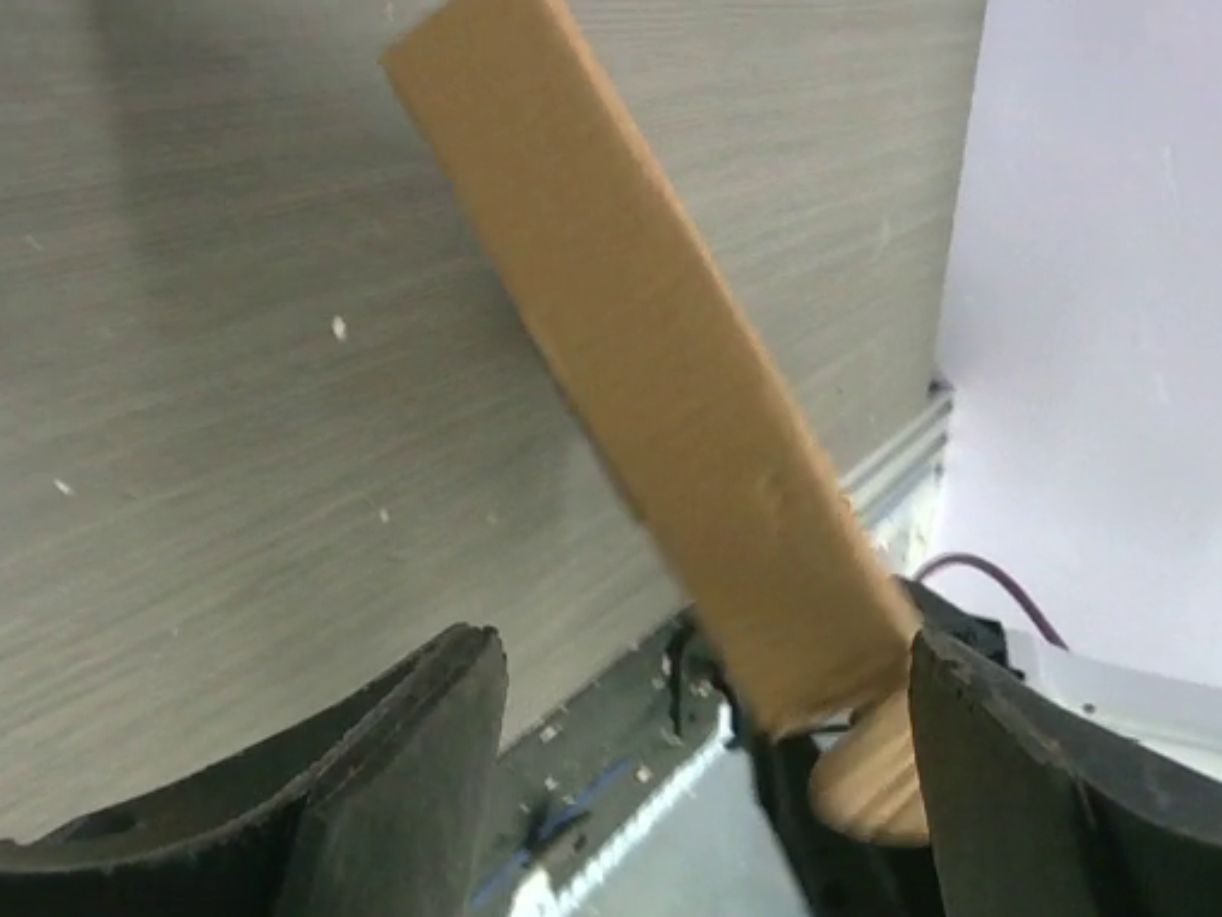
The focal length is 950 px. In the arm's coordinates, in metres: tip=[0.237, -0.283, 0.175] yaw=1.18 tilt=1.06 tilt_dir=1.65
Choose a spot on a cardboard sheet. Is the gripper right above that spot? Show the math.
Cardboard sheet: pixel (656, 356)
Spot straight below the gripper: (139, 445)
Gap right in the picture ≈ 0.030 m
Gap up in the picture ≈ 0.035 m
Picture right, in the arm's axes = (cos(yaw), sin(yaw)) = (cos(1.18), sin(1.18)) = (0.381, 0.925)
Picture up, in the arm's axes = (-sin(yaw), cos(yaw)) = (-0.925, 0.381)
Move = gap right * picture right + gap up * picture up = 0.030 * (0.381, 0.925) + 0.035 * (-0.925, 0.381) = (-0.021, 0.041) m
Target = tip + move = (0.237, -0.283) + (-0.021, 0.041) = (0.216, -0.242) m
Distance to move = sqrt((-0.021)^2 + 0.041^2) = 0.046 m
Lined up (within 0.02 m)? 0.046 >= 0.02, so no
